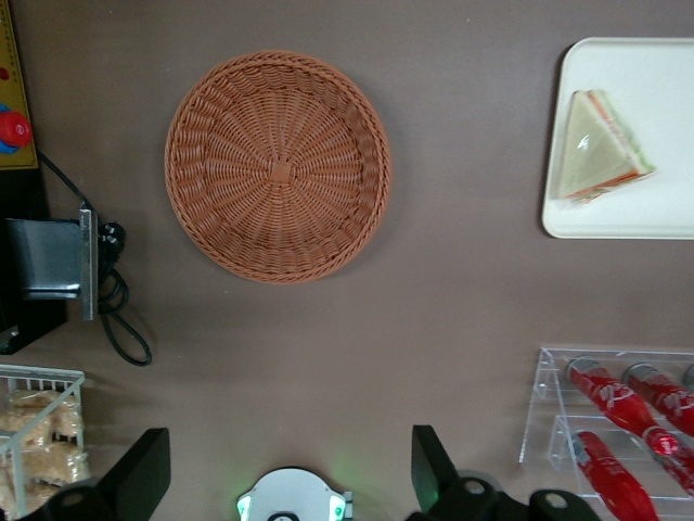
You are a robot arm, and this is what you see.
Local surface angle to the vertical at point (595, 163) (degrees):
34
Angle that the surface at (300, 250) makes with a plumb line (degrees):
50
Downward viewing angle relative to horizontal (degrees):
76
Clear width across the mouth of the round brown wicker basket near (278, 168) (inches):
10.8
